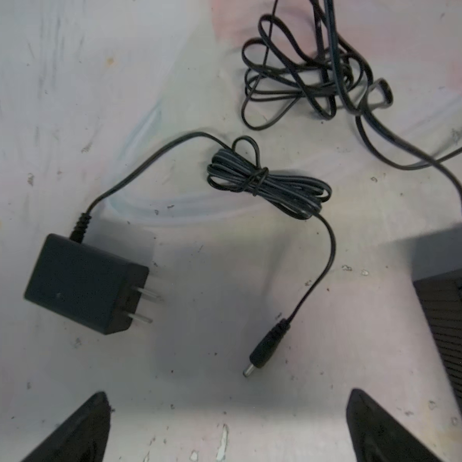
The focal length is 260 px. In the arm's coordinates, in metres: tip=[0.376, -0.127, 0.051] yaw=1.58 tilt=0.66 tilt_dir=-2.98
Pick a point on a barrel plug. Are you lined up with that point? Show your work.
Barrel plug: at (264, 352)
Spot straight below the gripper: (233, 372)
Offset right in the image ~ 0.017 m
Offset up in the image ~ 0.011 m
Image right, in the arm's axes = (cos(yaw), sin(yaw)) = (cos(1.58), sin(1.58)) = (-0.009, 1.000)
Image up, in the arm's axes = (-sin(yaw), cos(yaw)) = (-1.000, -0.009)
Move = offset right * image right + offset up * image up = 0.017 * (-0.009, 1.000) + 0.011 * (-1.000, -0.009) = (-0.011, 0.017) m
Target = tip + move = (0.376, -0.127) + (-0.011, 0.017) = (0.365, -0.110) m
Length of the move = sqrt((-0.011)**2 + 0.017**2) = 0.02025 m
Lined up (within 0.02 m)? 0.02025 >= 0.02, so no
